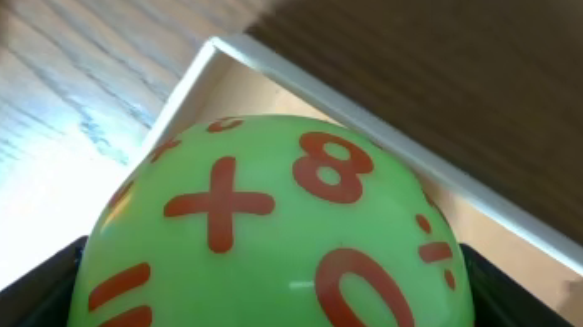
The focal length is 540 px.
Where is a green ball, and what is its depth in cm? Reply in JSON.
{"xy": [273, 276], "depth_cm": 6.4}
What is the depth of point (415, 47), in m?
0.228
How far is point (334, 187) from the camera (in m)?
0.073
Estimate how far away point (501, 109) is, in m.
0.230
